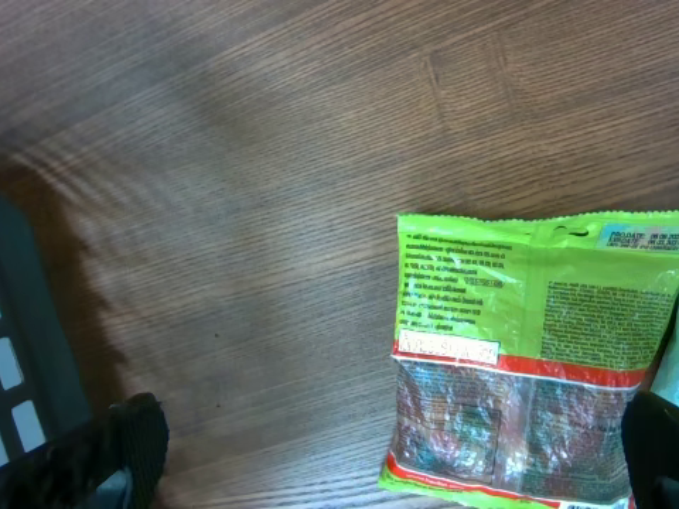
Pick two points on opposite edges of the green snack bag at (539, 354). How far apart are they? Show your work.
Physical size: about 12.2 cm
Endpoints: (394, 344), (648, 363)
Size in the image = sqrt((648 - 394)^2 + (363 - 344)^2) = 255 px
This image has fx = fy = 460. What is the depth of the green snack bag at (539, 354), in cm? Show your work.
Depth = focal length * physical size / size in the image = 460 * 12.2 / 255 = 22.0 cm
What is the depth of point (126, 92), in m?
0.267
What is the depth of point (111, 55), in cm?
26.5
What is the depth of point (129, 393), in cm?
29.1
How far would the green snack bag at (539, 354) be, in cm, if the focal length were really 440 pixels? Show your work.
Depth = focal length * physical size / size in the image = 440 * 12.2 / 255 = 21.1 cm
